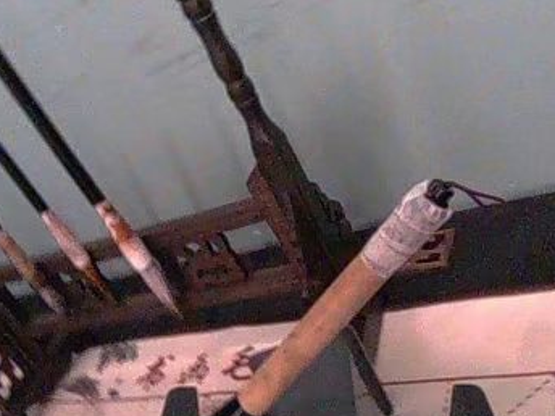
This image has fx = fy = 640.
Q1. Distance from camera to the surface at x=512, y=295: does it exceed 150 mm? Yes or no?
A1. Yes.

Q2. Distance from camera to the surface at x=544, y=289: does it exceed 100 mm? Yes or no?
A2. Yes.

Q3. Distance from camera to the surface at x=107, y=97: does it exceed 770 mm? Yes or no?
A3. No.

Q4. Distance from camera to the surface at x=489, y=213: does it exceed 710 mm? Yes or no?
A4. No.

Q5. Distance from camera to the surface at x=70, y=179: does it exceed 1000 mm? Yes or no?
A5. No.

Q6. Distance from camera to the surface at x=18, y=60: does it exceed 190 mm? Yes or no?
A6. Yes.

